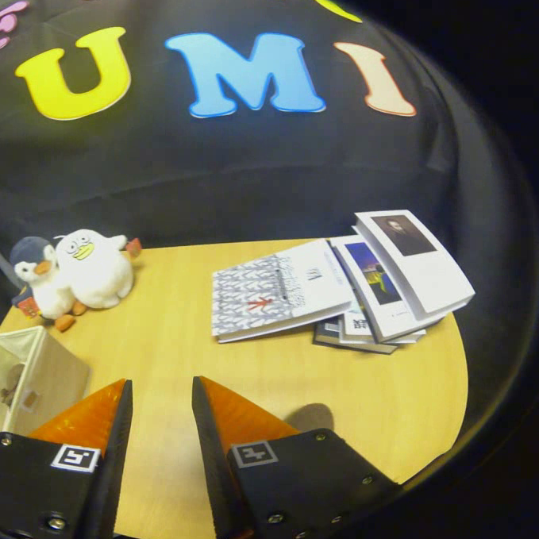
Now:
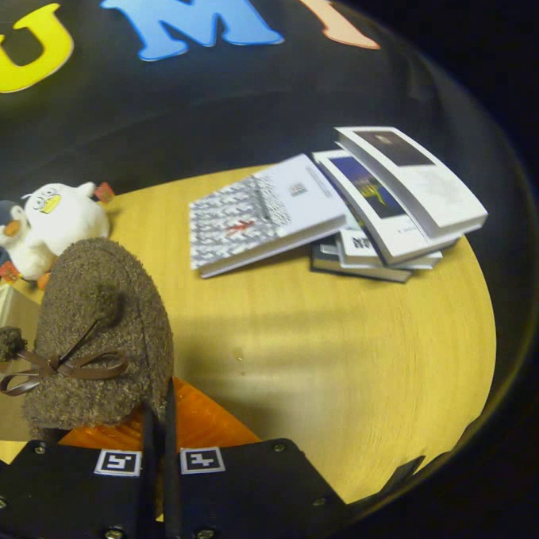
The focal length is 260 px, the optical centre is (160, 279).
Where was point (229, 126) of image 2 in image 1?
[258, 199]
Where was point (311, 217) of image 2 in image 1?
[323, 301]
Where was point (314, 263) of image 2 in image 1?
[317, 337]
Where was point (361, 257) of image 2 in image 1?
[358, 335]
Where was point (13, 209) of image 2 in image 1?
[46, 249]
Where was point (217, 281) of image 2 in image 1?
[231, 346]
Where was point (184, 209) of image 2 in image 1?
[208, 277]
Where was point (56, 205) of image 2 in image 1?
[89, 253]
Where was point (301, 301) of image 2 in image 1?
[302, 368]
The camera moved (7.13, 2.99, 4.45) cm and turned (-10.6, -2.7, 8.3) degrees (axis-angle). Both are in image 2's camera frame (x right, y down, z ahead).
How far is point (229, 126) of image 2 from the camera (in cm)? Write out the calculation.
Match in image 1: (258, 199)
Lens distortion: too large to triangulate
Depth by eye ~ 47.7 cm
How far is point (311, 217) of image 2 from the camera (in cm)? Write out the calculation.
Match in image 1: (323, 301)
Lens distortion: too large to triangulate
Depth by eye ~ 29.5 cm
